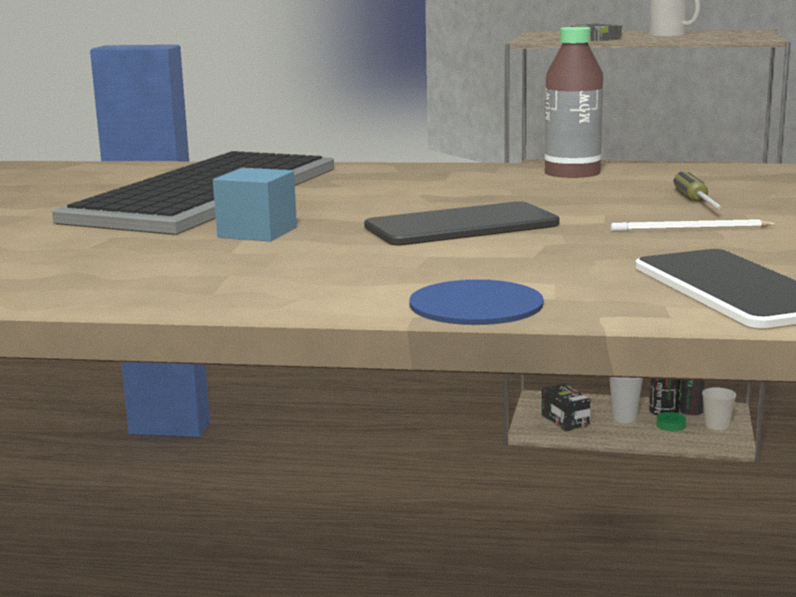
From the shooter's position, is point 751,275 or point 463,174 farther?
point 463,174

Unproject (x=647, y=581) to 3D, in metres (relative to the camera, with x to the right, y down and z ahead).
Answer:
(0.452, 0.511, 2.086)

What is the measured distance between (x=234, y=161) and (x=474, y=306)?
52.8 centimetres

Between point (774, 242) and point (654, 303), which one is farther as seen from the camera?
point (774, 242)

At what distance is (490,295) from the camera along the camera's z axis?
781mm

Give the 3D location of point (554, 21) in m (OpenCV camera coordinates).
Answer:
(0.721, -1.276, 5.326)

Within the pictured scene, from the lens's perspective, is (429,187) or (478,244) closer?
(478,244)

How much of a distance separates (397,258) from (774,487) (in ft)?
5.835

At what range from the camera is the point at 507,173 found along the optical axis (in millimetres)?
1201

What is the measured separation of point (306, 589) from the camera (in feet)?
6.846

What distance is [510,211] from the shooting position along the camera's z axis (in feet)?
3.274

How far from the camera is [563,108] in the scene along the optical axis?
3.782 feet

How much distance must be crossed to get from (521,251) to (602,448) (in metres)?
1.788

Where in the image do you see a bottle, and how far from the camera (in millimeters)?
(574, 109), 1150 millimeters

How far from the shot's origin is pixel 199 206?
102.0cm

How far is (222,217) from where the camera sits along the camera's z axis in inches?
37.81

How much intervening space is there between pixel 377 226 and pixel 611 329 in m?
0.292

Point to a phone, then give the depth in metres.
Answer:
(727,285), 0.775 metres

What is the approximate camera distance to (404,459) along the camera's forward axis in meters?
2.599
